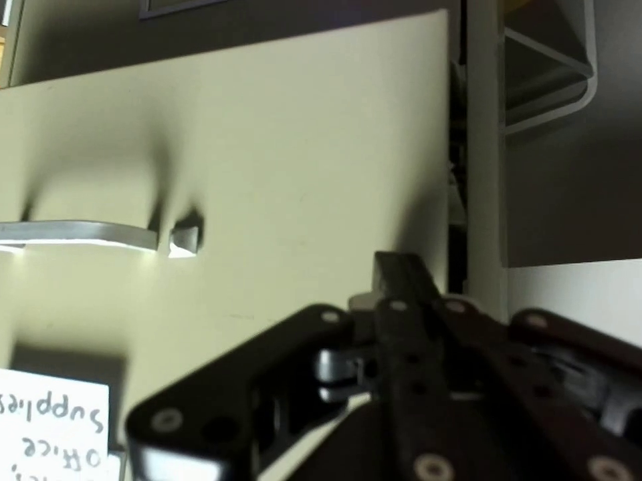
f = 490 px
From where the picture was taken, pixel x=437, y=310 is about 128mm away.
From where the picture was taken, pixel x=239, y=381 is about 95mm away.
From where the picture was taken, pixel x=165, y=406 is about 88mm away.
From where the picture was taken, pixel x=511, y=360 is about 99mm away.
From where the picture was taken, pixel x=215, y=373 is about 98mm away.
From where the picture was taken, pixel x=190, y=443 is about 82mm away.
